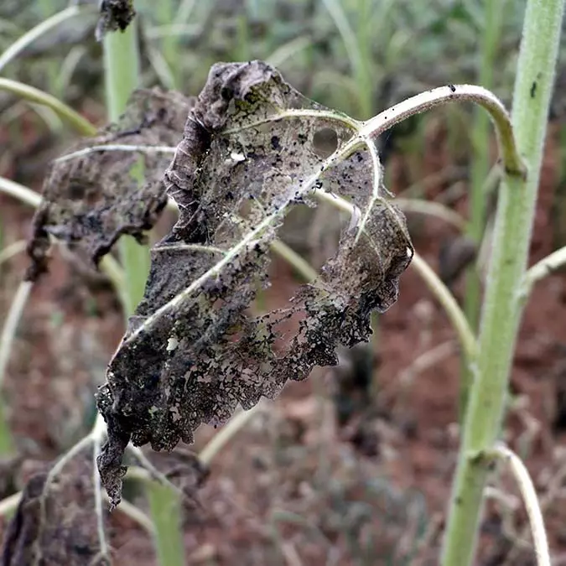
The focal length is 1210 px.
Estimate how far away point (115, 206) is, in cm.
58.5
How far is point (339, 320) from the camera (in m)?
0.45
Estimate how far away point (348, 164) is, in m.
0.46
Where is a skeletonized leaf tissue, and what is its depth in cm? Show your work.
Location: (231, 259)
Edge pixels: (117, 501), (319, 105)
Size in the image = sqrt((319 - 117)^2 + (501 - 105)^2) = 445 px
True size ≈ 16.5 cm
Depth = focal length * true size / size in the image = 1210 * 16.5 / 445 = 44.9 cm
